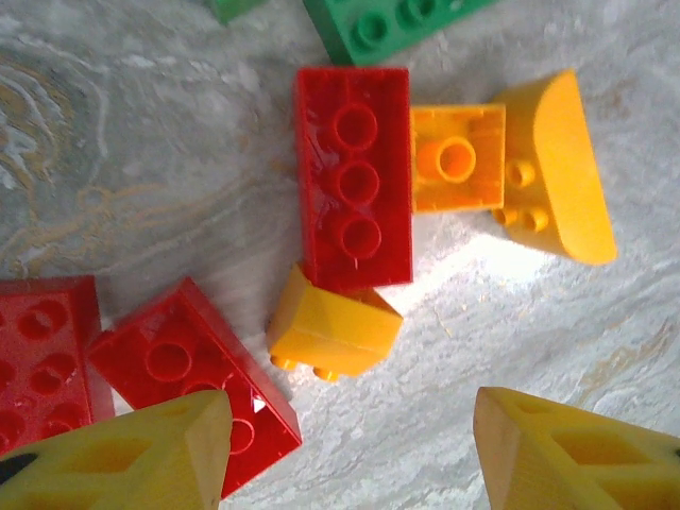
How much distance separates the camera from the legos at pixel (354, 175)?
Approximately 12.3 cm.
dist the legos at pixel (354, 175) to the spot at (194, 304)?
Approximately 6.0 cm.
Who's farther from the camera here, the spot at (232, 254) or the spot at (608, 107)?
The spot at (608, 107).
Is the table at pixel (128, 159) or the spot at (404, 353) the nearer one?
The table at pixel (128, 159).
